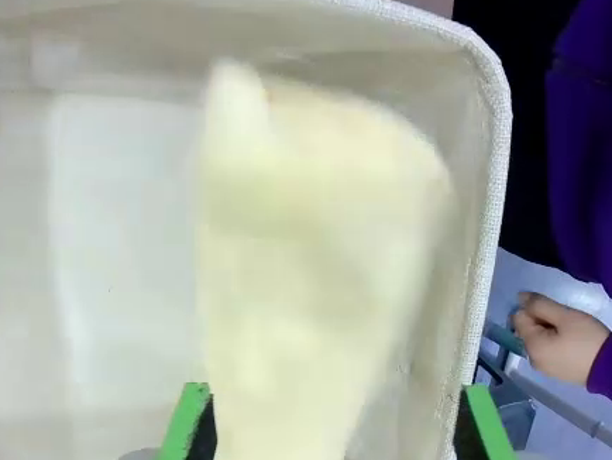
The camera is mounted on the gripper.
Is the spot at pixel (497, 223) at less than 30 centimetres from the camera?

Yes

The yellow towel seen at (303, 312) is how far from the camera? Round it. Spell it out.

Twenty-one centimetres

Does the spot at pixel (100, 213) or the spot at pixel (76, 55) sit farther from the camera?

The spot at pixel (100, 213)

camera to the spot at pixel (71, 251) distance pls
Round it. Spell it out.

Twenty-three centimetres

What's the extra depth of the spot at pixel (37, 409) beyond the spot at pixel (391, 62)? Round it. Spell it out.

Four centimetres

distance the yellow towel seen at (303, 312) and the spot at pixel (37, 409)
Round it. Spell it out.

Sixteen centimetres

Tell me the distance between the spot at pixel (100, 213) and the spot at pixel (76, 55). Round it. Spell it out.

Eight centimetres

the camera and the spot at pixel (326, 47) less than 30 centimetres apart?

Yes

